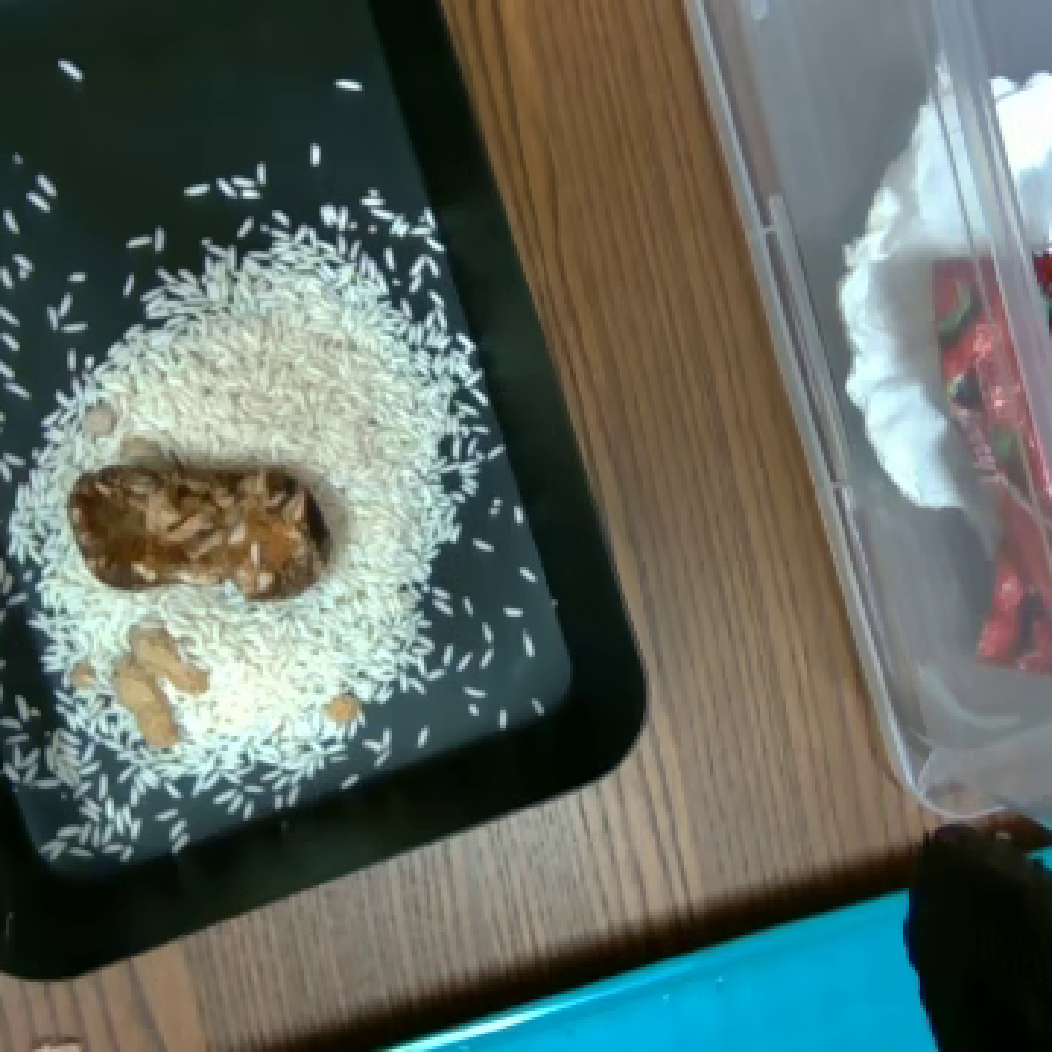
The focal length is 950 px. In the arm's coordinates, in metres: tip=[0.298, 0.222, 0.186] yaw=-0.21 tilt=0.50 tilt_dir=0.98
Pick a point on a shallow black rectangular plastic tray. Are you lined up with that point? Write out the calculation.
Shallow black rectangular plastic tray: at (92, 916)
Spot straight below the gripper: (330, 646)
Gap right in the image ≈ -0.066 m
Gap up in the image ≈ -0.075 m
Image right, in the arm's axes = (cos(yaw), sin(yaw)) = (cos(-0.21), sin(-0.21)) = (0.978, -0.208)
Image up, in the arm's axes = (-sin(yaw), cos(yaw)) = (0.208, 0.978)
Move = gap right × image right + gap up × image up = -0.066 × (0.978, -0.208) + (-0.075) × (0.208, 0.978) = (-0.080, -0.060) m
Target = tip + move = (0.298, 0.222) + (-0.080, -0.060) = (0.218, 0.162) m
Distance to move = √((-0.080)² + (-0.060)²) = 0.100 m
Lined up (within 0.02 m)? 0.100 ≥ 0.02, so no
